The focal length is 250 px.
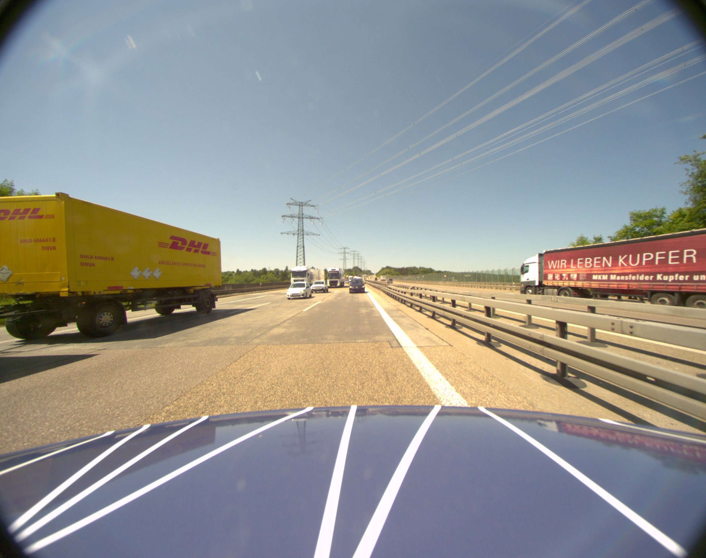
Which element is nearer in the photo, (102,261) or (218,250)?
(102,261)

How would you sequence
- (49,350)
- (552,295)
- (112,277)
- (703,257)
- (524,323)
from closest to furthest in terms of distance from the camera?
1. (524,323)
2. (49,350)
3. (112,277)
4. (703,257)
5. (552,295)

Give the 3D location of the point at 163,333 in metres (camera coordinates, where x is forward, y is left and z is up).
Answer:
(8.51, 6.54, -1.77)

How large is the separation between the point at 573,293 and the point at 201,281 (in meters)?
24.0

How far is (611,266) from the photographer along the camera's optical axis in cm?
1504

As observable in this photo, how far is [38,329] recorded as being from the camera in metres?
7.44

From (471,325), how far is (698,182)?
91.7 ft

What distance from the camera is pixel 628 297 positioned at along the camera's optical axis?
1431cm

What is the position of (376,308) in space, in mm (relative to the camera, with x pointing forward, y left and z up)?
(13832, -1256, -1457)

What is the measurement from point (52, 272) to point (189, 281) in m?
4.75

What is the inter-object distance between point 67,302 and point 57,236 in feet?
6.50

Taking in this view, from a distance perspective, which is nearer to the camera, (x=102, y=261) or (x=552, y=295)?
(x=102, y=261)

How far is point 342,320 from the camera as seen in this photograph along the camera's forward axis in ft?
33.6

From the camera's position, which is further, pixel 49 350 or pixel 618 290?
pixel 618 290

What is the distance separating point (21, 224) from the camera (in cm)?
655

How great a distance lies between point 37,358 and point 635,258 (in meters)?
24.8

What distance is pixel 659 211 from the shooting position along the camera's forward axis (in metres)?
23.5

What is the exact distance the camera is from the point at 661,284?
12.5 meters

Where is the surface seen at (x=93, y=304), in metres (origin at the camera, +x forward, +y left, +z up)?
(7.81, 8.22, -0.72)

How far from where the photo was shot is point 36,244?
655cm

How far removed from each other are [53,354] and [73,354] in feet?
1.58

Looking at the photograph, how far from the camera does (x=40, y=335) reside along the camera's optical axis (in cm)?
763

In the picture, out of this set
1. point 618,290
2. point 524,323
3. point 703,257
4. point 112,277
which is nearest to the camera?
point 524,323
